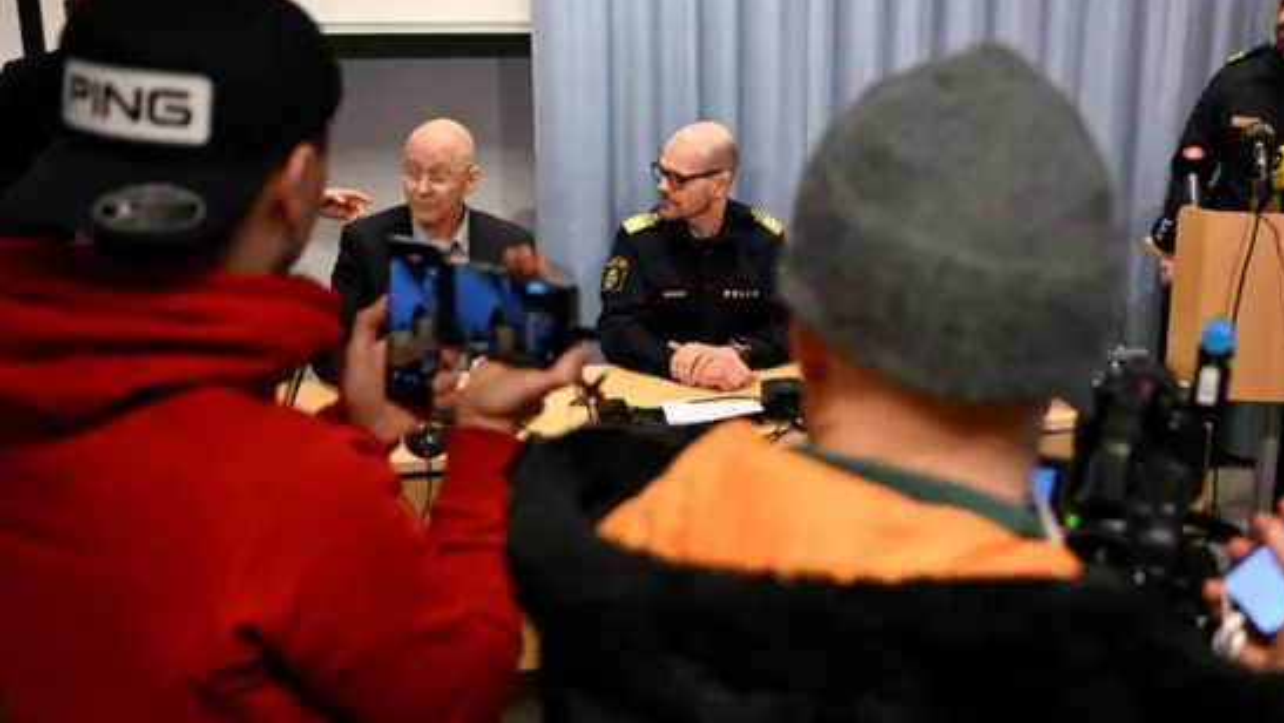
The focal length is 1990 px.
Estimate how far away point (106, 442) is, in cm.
212.7
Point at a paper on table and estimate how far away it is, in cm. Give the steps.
Pixel: (707, 411)
Edge pixels: (663, 414), (759, 407)
Apparent size = sqrt((759 - 663)^2 + (414 - 407)^2) = 96 px
Actual size: about 19.3 cm
Distance = focal length * actual size / apparent size = 1990 * 19.3 / 96 = 400.1 cm
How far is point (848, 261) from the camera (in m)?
1.938
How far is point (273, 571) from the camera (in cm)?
209.0
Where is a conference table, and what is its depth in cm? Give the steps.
Pixel: (578, 414)
Edge pixels: (282, 393), (1064, 407)
Apparent size = sqrt((1064 - 282)^2 + (407 - 393)^2) = 782 px
Actual size: about 155.9 cm
Distance = focal length * actual size / apparent size = 1990 * 155.9 / 782 = 396.7 cm
